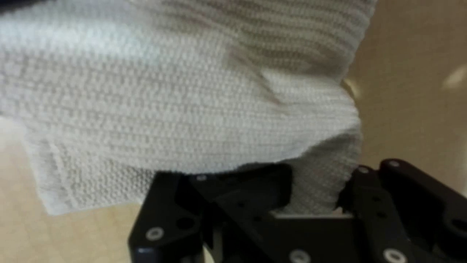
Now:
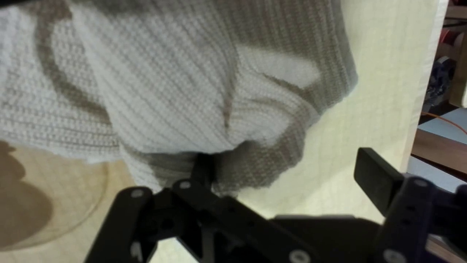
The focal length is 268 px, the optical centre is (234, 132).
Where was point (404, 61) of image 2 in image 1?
out of view
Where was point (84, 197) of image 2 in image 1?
out of view
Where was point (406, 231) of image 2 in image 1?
on the gripper
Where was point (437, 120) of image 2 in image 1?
out of view
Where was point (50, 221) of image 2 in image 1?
out of view
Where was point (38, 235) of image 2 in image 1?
out of view
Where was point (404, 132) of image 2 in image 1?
out of view
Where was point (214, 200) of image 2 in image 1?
on the gripper
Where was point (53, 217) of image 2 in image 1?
out of view
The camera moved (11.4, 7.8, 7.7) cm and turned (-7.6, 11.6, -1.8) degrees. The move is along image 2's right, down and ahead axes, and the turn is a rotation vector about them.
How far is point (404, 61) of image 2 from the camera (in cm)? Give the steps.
In image 1: out of view, so can't triangulate
Depth ≈ 23.4 cm
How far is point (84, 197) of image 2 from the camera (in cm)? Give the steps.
In image 1: out of view, so can't triangulate
Depth ≈ 16.0 cm
